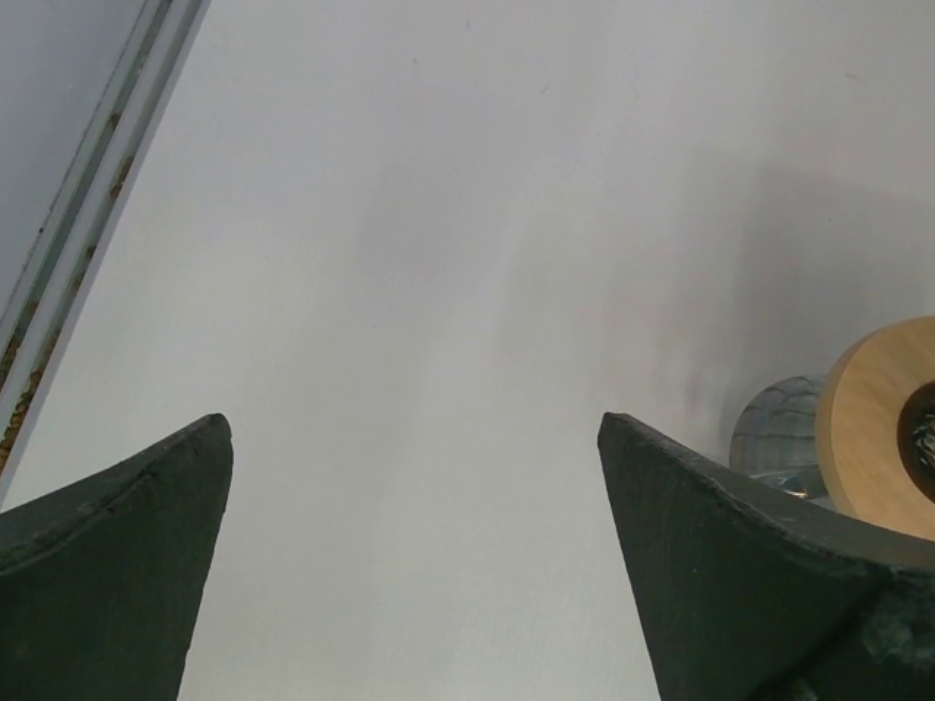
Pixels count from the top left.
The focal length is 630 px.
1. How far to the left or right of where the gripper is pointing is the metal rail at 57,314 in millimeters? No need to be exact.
Left 232 millimetres
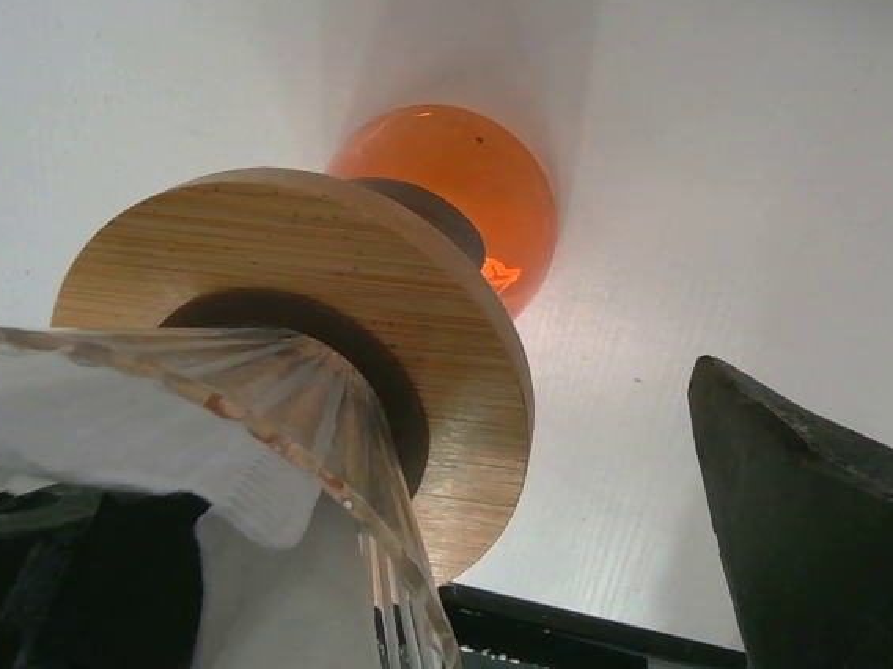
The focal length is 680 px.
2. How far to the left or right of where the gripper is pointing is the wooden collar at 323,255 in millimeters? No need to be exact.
Left 33 millimetres
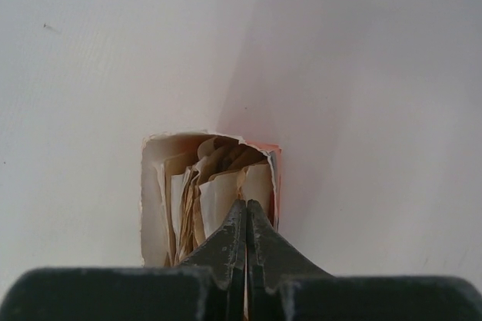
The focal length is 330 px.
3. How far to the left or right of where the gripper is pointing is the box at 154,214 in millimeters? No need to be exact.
Left 39 millimetres
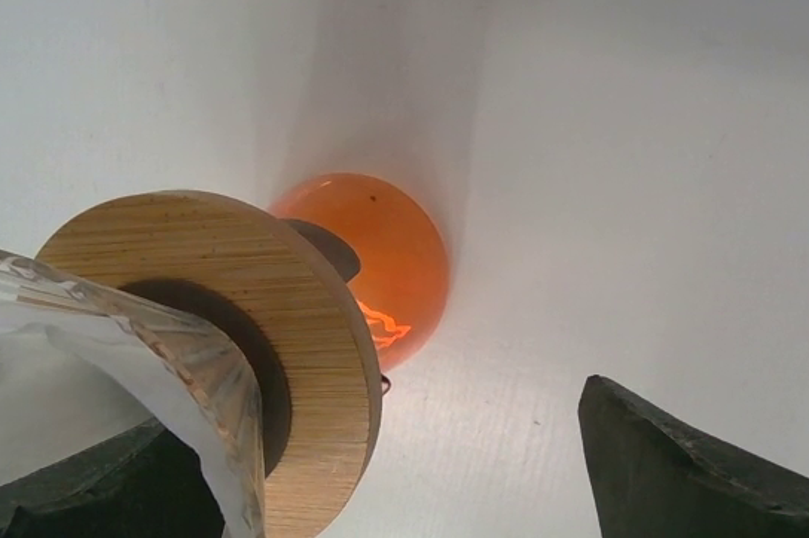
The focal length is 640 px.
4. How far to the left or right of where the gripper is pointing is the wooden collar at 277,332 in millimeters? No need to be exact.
Left 31 millimetres
